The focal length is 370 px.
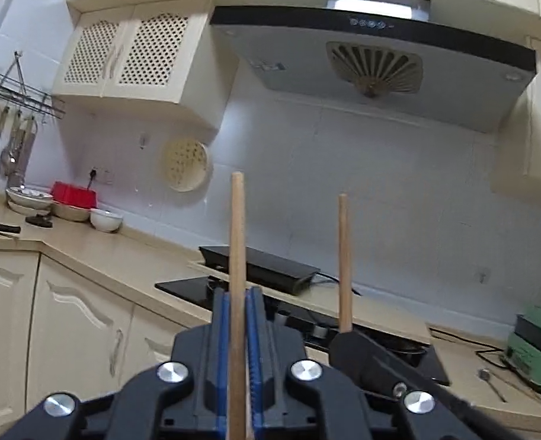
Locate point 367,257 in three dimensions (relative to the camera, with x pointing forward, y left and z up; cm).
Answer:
(124.2, -33.9, -13.2)

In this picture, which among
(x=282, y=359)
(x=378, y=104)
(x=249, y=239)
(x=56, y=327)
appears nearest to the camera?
(x=282, y=359)

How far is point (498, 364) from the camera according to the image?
86.9cm

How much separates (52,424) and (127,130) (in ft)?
5.663

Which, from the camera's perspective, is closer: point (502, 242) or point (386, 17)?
point (386, 17)

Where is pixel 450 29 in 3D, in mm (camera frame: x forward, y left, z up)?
(716, -445, 447)

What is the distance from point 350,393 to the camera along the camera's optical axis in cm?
7.2

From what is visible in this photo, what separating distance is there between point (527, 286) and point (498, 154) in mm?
475

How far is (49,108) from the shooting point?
139.9 centimetres

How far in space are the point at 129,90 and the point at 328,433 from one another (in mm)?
1382

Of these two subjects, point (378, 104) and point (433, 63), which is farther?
point (378, 104)

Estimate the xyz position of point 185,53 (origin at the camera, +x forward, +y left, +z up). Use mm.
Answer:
(1153, 286, 580)

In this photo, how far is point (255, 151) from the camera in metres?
1.395

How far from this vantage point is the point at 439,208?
1.174 m

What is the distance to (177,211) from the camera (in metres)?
1.481

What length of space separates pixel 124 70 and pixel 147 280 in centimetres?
83.8

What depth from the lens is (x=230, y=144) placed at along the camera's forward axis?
1.429 meters

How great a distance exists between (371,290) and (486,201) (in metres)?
0.518

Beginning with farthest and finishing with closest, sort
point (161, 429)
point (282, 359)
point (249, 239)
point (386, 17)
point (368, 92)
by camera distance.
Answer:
point (249, 239)
point (368, 92)
point (386, 17)
point (282, 359)
point (161, 429)

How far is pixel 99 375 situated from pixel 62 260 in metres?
0.347

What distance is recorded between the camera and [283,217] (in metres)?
1.343

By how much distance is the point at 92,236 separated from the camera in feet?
4.196

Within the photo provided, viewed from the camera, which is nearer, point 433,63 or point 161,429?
point 161,429
